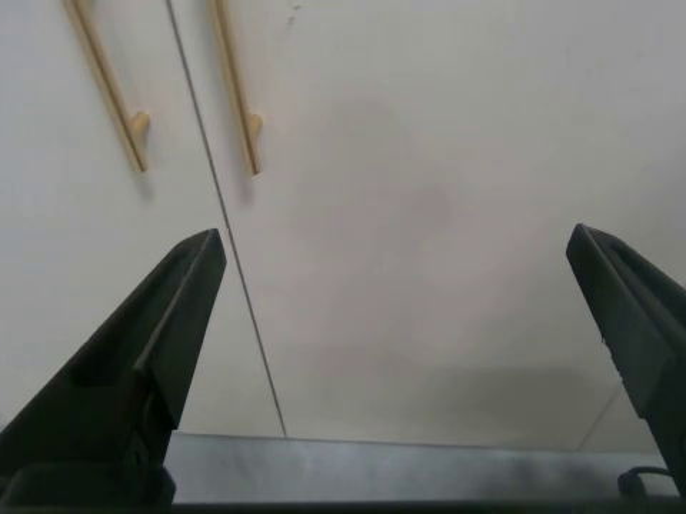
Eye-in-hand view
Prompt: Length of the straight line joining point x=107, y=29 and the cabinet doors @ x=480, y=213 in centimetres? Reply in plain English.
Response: The distance is about 28.3 centimetres.

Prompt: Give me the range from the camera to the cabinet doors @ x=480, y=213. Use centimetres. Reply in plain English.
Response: Roughly 36.1 centimetres from the viewpoint.

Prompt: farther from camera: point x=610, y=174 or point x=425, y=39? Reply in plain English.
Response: The more distant is point x=610, y=174.

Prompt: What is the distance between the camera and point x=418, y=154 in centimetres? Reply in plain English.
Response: Roughly 33.1 centimetres.

